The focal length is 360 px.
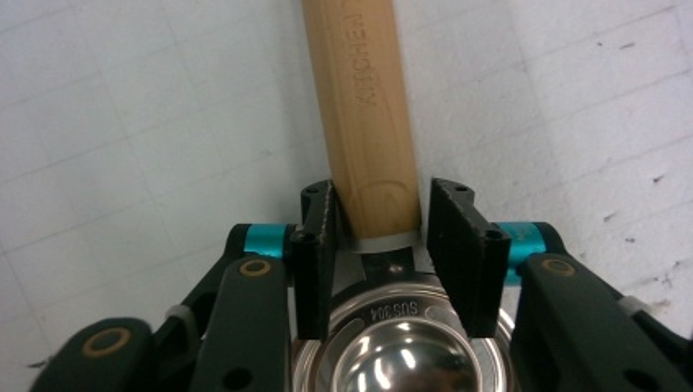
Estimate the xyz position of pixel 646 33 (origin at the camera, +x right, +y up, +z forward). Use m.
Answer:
(0.091, 0.049, 0.107)

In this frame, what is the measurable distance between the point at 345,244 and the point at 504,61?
0.073m

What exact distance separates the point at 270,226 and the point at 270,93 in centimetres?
4.8

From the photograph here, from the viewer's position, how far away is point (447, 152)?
10.9cm

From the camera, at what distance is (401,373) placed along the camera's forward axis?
88mm

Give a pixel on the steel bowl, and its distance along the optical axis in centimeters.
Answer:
(401, 350), 8.8 centimeters

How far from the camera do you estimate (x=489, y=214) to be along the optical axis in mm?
111

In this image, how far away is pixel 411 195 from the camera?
8.5 cm

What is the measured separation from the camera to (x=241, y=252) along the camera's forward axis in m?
0.071

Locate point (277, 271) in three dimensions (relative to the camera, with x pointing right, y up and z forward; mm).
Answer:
(-12, -14, 63)

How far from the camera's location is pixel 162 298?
11.1cm

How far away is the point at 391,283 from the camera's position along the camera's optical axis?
3.44 inches

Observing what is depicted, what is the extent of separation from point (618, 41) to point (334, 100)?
0.093 m

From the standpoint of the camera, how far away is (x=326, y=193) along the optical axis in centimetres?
8.5

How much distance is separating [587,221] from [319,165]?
87 mm

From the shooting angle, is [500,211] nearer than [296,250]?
No

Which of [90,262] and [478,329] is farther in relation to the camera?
[90,262]
